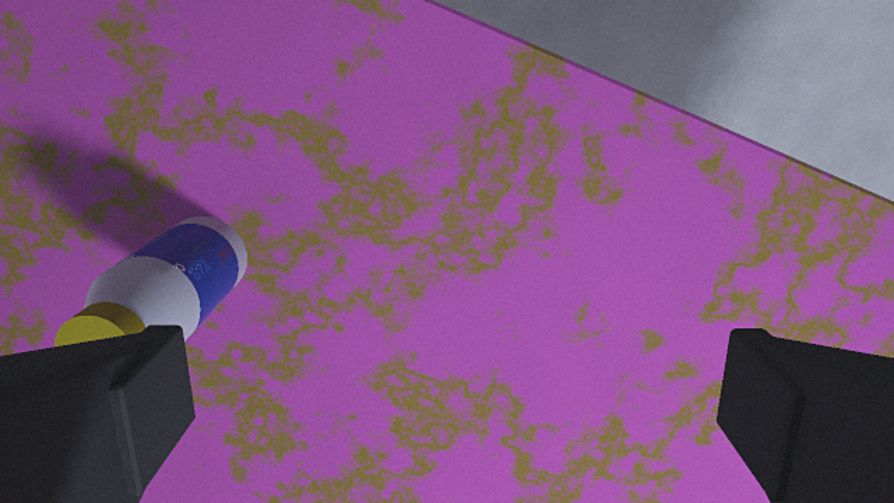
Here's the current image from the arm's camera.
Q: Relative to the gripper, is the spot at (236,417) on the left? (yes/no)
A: yes
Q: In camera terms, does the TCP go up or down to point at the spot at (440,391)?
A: Shift down.
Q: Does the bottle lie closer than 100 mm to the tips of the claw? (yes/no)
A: no
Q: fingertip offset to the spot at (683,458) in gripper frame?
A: Looks like 142 mm to the right, 189 mm down and 231 mm forward.
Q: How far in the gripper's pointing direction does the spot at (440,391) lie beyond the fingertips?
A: 231 mm along the approach axis.
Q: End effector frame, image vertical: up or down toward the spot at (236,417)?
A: Down, in its own frame.
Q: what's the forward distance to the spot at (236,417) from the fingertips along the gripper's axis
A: Around 230 mm forward.
